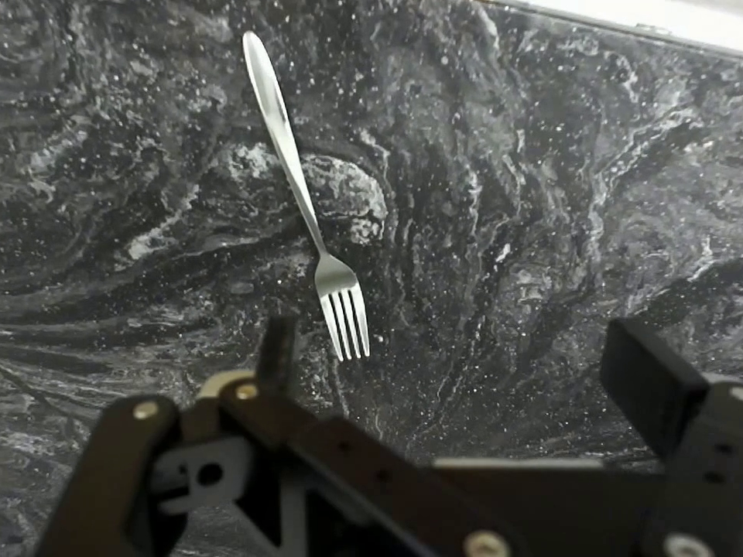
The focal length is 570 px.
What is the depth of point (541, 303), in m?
0.36
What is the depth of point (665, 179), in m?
0.31
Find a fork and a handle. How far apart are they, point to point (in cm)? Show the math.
Fork: pixel (337, 285), depth ≈ 35.3 cm
Handle: pixel (258, 63), depth ≈ 28.1 cm
Offset in the image plane ≈ 11.7 cm
Depth offset = 35.3 - 28.1 = 7.2 cm
Straight-line distance = √(offset in the image plane² + depth offset²) = √(11.7² + 7.2²) = 13.7 cm
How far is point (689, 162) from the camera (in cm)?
30.6
